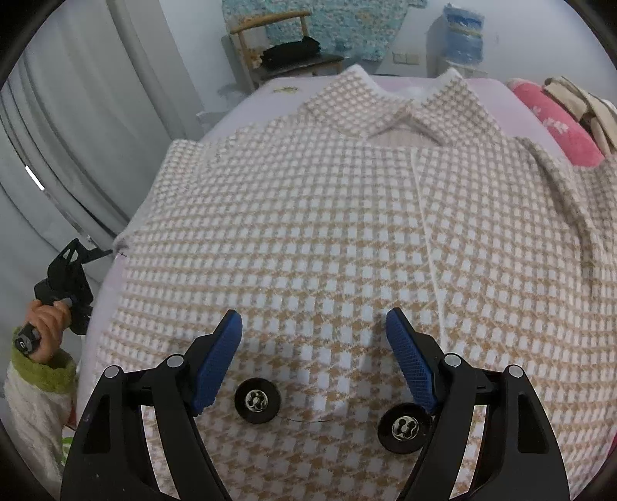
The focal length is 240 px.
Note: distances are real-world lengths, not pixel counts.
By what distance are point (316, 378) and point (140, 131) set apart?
145.3 centimetres

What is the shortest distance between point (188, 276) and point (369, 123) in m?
0.261

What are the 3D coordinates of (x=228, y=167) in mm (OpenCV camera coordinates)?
(-98, -99, 245)

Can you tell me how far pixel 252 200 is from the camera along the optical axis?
0.204 m

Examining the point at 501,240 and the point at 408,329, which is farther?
the point at 501,240

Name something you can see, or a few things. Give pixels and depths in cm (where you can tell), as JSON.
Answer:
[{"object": "wooden chair", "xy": [273, 19]}, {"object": "pale lilac sheet", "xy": [246, 103], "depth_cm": 42.9}, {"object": "teal patterned cloth", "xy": [328, 19]}, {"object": "pink blanket", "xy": [555, 115]}]

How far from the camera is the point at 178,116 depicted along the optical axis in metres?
1.144

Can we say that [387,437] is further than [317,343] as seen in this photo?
No

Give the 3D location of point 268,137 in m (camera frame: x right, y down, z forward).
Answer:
(-0.058, -0.146, 0.267)

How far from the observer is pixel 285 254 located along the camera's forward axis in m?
0.163

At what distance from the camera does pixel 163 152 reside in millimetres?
1102

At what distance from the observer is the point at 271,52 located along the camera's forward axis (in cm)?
78.2

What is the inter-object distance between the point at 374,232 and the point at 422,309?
0.202 feet

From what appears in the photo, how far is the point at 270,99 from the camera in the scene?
1.349ft

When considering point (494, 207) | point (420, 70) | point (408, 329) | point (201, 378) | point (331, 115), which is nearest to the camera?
point (201, 378)

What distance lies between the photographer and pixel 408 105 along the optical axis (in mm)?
256

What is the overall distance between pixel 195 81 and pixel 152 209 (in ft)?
4.391

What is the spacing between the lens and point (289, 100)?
1.282 ft
